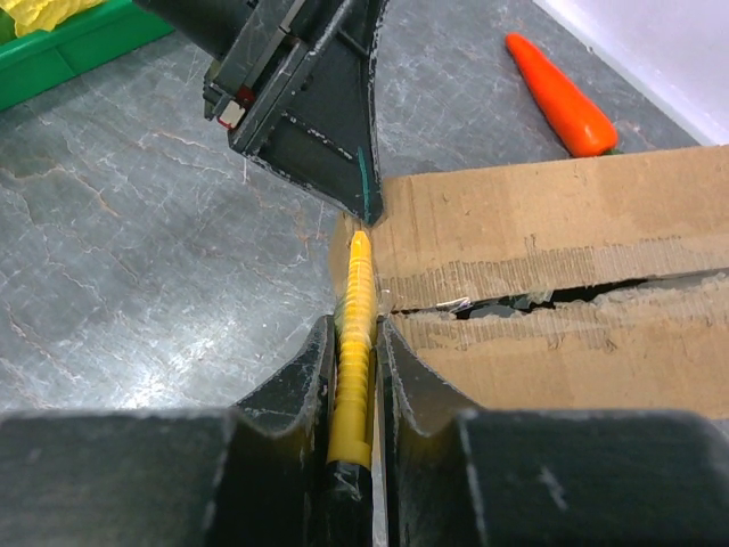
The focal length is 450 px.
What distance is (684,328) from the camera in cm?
23.3

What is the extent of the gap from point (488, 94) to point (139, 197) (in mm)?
371

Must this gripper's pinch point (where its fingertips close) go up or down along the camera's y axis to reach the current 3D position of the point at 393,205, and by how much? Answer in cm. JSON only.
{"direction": "up", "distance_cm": 5.5}

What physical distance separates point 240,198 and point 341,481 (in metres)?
0.367

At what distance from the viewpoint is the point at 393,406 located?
0.268 ft

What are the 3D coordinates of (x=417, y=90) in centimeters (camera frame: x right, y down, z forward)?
(5.9, -19.6, 47.3)

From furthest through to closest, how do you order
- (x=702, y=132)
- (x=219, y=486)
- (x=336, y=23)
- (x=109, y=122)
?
(x=702, y=132)
(x=109, y=122)
(x=336, y=23)
(x=219, y=486)

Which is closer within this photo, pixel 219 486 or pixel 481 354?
pixel 219 486

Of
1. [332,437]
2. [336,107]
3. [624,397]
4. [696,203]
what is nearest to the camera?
[332,437]

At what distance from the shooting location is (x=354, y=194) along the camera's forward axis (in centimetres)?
22.0

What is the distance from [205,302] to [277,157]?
228 mm

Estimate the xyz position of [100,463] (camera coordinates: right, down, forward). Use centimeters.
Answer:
(-1.9, 1.4, 3.2)

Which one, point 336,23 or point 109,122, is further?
point 109,122

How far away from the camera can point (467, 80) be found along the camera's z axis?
483 mm

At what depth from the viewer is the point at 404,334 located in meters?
0.223

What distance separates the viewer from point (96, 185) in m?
0.410

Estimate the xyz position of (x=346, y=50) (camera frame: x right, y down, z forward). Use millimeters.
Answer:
(-6, -92, 183)

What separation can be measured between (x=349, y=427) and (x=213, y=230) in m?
0.345

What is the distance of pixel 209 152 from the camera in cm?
43.0

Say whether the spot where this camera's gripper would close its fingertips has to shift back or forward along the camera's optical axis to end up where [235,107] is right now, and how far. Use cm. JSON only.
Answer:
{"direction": "forward", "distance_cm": 2.9}

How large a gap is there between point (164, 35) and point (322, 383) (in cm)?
50.0

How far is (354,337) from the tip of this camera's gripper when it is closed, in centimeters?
2.6

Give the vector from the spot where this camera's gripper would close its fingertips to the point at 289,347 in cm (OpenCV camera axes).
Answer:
(-6.0, 4.4, 23.5)

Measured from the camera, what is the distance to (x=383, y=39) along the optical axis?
1.606 feet

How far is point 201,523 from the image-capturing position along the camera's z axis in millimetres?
30

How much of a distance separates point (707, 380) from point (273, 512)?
25.9 cm

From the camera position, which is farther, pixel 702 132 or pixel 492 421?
pixel 702 132
